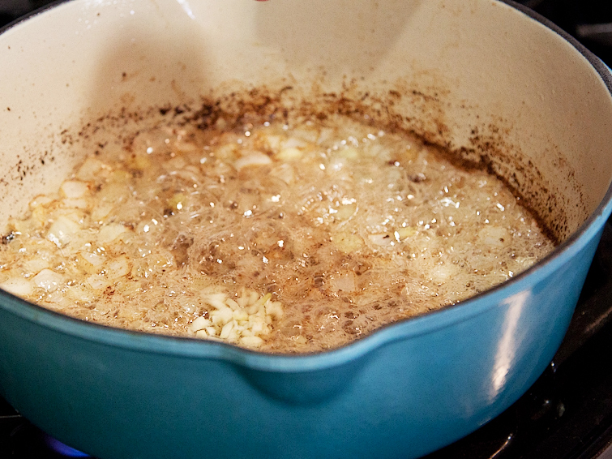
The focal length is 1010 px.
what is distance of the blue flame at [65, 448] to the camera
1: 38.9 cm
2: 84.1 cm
1
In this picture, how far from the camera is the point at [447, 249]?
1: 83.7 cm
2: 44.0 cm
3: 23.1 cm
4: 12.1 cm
2
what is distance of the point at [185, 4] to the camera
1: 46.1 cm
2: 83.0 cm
1
